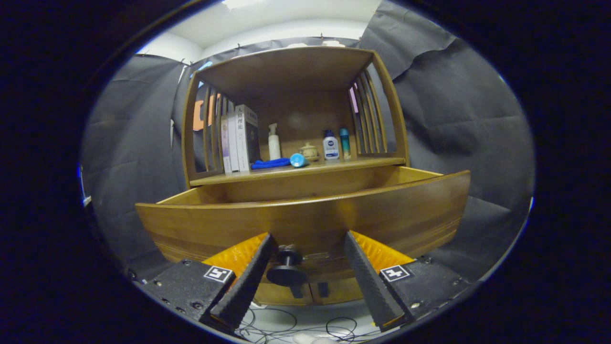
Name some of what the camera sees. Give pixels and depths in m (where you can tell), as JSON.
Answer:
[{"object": "dark knob", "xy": [287, 267]}, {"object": "pulled-out drawer", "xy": [305, 220], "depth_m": 0.138}]

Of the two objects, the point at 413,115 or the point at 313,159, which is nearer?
the point at 313,159

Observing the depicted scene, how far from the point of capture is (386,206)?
0.139 metres

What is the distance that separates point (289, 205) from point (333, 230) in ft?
0.173

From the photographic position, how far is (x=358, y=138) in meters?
0.617

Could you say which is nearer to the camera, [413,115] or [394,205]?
[394,205]

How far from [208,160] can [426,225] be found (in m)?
0.557

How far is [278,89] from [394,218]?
659 mm

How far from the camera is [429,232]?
15.0 cm

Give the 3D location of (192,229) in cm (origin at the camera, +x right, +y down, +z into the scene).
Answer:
(-14.7, 7.8, 13.7)

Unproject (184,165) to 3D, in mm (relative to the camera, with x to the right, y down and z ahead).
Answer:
(-309, -27, 283)

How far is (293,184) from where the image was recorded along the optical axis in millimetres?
394

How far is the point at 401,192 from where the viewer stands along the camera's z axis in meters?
0.136

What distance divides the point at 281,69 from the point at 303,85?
0.164m

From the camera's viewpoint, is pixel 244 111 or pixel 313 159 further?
pixel 313 159

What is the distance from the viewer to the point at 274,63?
35.0cm

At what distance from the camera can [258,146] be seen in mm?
637

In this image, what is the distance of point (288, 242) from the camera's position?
14.2cm
